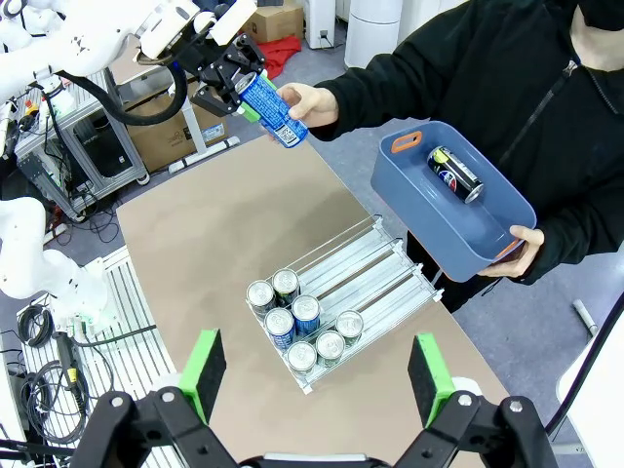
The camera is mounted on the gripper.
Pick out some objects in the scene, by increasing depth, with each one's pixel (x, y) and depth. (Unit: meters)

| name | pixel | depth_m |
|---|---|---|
| silver-topped can | [301, 357] | 0.585 |
| silver-topped can | [330, 345] | 0.592 |
| silver-topped can | [349, 324] | 0.613 |
| black beverage can | [444, 163] | 0.618 |
| silver-topped can | [260, 294] | 0.657 |
| silver-topped can | [285, 282] | 0.670 |
| metal can rack | [364, 269] | 0.814 |
| cardboard box | [162, 144] | 1.961 |
| white cylindrical container | [373, 24] | 2.021 |
| cardboard box | [267, 23] | 2.428 |
| red cloth | [277, 53] | 2.557 |

